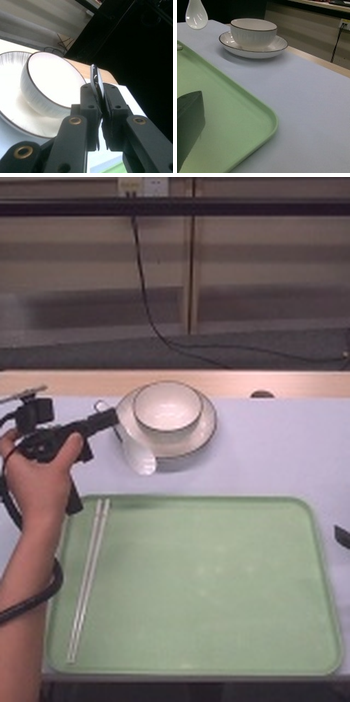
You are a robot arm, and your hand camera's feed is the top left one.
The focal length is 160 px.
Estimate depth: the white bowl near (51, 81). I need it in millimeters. about 284 mm
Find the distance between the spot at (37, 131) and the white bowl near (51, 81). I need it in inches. about 3.7 in
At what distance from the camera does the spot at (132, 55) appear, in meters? about 1.429 m
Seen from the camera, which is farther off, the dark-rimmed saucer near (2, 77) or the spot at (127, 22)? the spot at (127, 22)
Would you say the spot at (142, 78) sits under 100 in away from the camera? yes
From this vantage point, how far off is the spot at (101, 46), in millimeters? about 1483 mm
